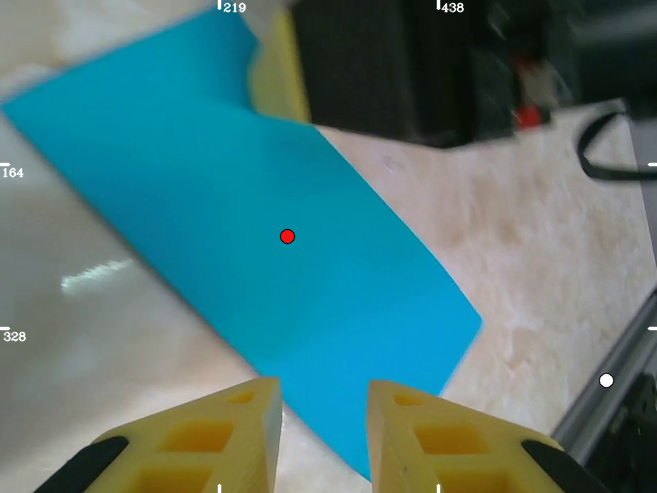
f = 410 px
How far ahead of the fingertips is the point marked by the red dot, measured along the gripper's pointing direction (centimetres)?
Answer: 8.2 cm
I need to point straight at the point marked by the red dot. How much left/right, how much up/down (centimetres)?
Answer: 1.5 cm to the left; 0.4 cm up
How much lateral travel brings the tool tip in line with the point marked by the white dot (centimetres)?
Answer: 25.6 cm to the right
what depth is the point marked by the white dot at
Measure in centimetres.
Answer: 36.2 cm
